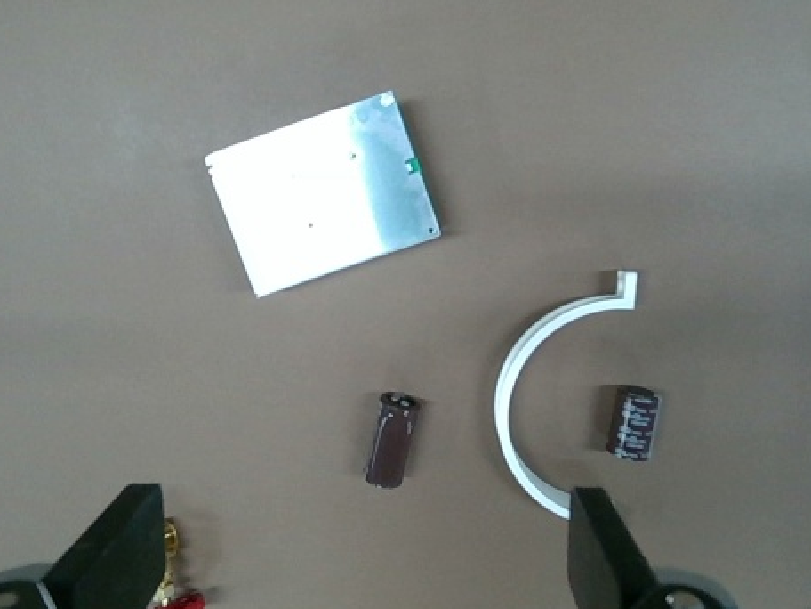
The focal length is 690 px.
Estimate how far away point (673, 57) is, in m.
0.47
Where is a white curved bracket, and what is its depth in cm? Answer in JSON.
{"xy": [552, 497], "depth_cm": 49.2}
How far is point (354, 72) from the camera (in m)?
0.48
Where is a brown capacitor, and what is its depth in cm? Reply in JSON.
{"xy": [397, 406], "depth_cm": 48.6}
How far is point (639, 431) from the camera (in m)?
0.47
